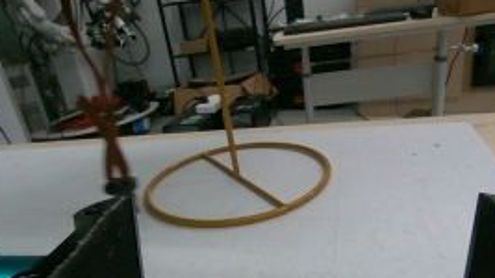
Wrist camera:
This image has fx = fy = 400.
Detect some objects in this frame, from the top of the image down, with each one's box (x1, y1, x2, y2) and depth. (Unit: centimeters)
black keyboard: [365, 0, 436, 15]; 156.4 cm
black keyboard: [284, 11, 408, 35]; 144.9 cm
cardboard box: [180, 39, 209, 56]; 318.5 cm
cardboard box: [174, 72, 278, 115]; 261.9 cm

